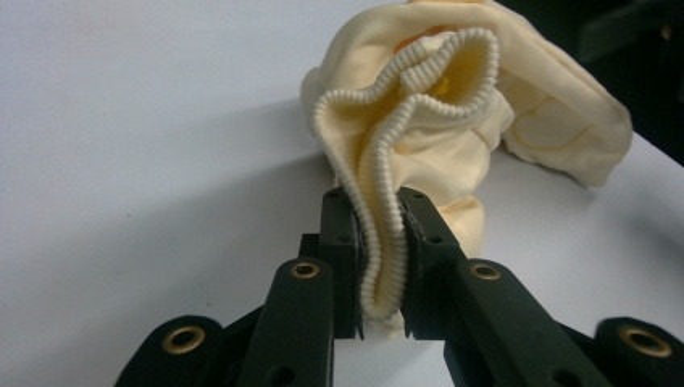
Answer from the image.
The real-world distance between the spot at <41, 74> and the spot at <20, 215> is approximately 0.089 m.
The estimated distance from the spot at <628, 276> to the spot at <52, 213> is 0.377 m.
Between the spot at <89, 371> and the spot at <371, 63>, the distance is 0.161 m.
From the viewpoint of this photo, the spot at <89, 371> is 0.121 m away.
The camera depth at the spot at <20, 215> is 0.142 m.
